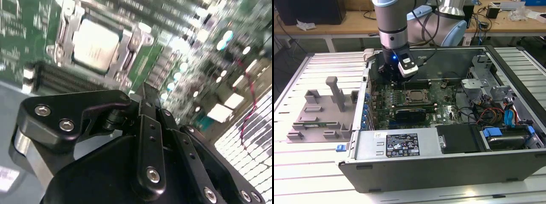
Operator: How far off is the cpu @ x=95, y=45 from whoever took this picture, in millimeters? No need to be exact.
Robot: I'd estimate 174 mm.
Operator: Say whether the surface at x=53, y=66 is located less than 120 mm from the camera that shot this.
Robot: nope
Operator: How far away does the surface at x=41, y=25 sit from the point where this was shot, in millimeters? No need to be exact.
Robot: It's about 174 mm away.
Operator: Taking depth into account, what's the distance between the surface at x=53, y=66 and the cpu @ x=95, y=45, in millimeters? No need to be exact.
Robot: Roughly 62 mm.
Operator: How far does the camera sit from the surface at x=245, y=126, in millimeters? No need to be exact.
Robot: Approximately 233 mm.
Operator: If I'm looking through this camera, how far away is the surface at x=267, y=30, in millimeters? No need to be exact.
Robot: 162 mm or so.
Operator: How much distance separates the camera from the surface at x=184, y=57, in millimeters? No need to be exact.
Robot: It's about 183 mm away.
Operator: What's the distance from my viewpoint to the surface at x=112, y=19, in millimeters? No need to be exact.
Robot: Maybe 164 mm.
